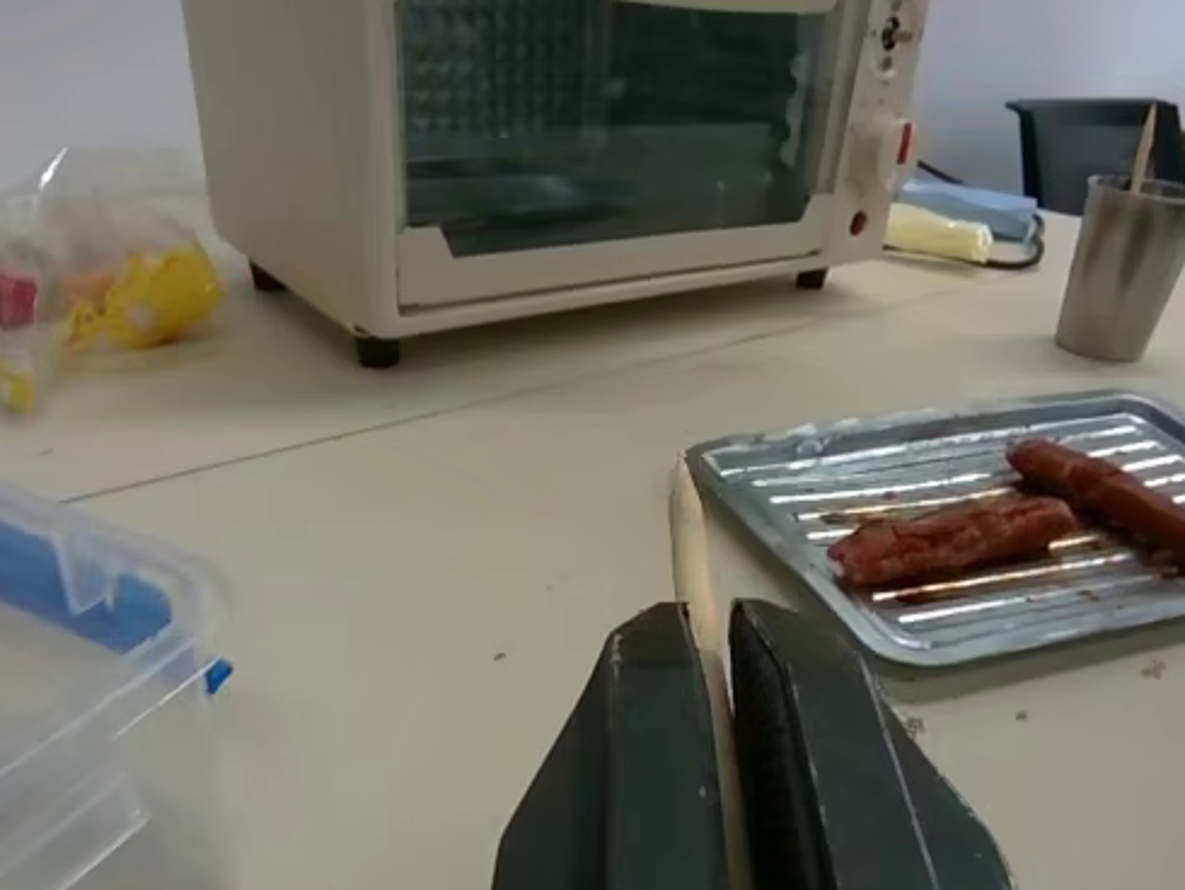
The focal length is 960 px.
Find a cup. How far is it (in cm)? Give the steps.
Position in the image: (1135, 235)
Edge pixels: (1075, 256), (1173, 281)
Apparent size = √((1173 - 1075)² + (281 - 256)²) = 101 px
Real size ≈ 5.1 cm
Depth = focal length × real size / apparent size = 960 × 5.1 / 101 = 48.5 cm
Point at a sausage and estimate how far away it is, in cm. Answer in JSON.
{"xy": [1096, 487], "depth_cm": 34.1}
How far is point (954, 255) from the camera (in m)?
0.67
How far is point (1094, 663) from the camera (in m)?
0.26
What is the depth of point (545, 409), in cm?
39.4
